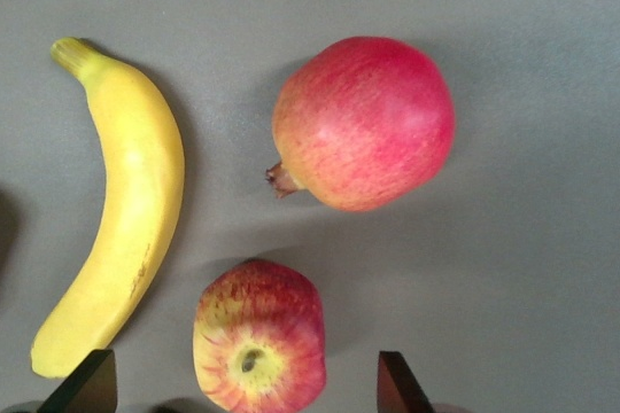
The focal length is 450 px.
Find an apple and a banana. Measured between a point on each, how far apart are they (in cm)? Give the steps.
Apple: pixel (260, 322), depth: about 19.8 cm
Banana: pixel (134, 121), depth: about 21.3 cm
Offset across the image: about 11.1 cm
Depth offset = 21.3 - 19.8 = 1.5 cm
Distance = sqrt(offset across the image^2 + depth offset^2) = sqrt(11.1^2 + 1.5^2) = 11.2 cm
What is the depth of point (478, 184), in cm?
23.8
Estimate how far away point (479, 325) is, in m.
0.254
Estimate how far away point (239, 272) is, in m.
0.228
